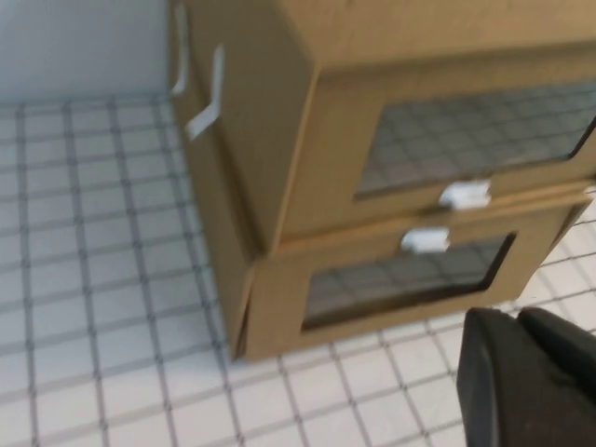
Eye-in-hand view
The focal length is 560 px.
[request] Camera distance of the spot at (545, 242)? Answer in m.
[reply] 0.450 m
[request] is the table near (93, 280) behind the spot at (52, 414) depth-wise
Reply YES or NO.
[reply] YES
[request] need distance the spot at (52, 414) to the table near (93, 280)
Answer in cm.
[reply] 11.4 cm
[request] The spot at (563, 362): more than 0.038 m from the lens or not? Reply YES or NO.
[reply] YES
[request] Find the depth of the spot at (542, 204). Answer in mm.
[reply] 391 mm
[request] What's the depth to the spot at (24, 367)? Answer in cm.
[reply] 42.1 cm
